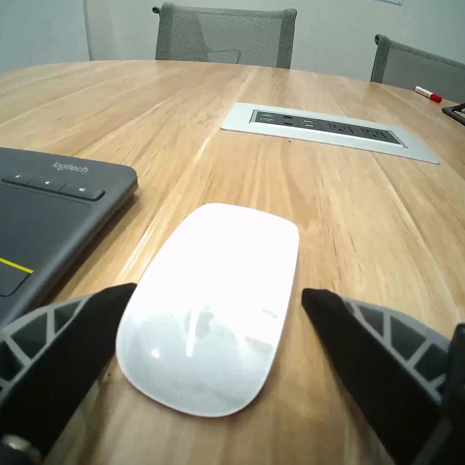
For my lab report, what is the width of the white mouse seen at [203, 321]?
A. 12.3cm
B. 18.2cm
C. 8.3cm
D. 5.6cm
D. 5.6cm
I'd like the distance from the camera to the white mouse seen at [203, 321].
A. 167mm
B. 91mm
B. 91mm
